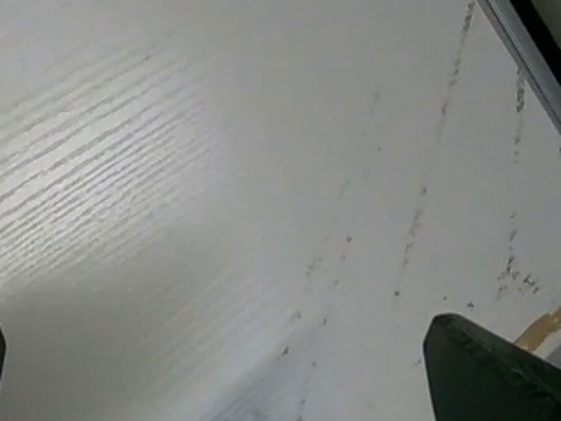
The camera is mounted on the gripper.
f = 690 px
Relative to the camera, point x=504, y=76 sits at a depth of 0.29 m.
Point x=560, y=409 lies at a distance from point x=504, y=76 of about 0.21 m.
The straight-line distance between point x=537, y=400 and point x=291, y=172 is 0.16 m.
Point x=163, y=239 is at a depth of 0.23 m.
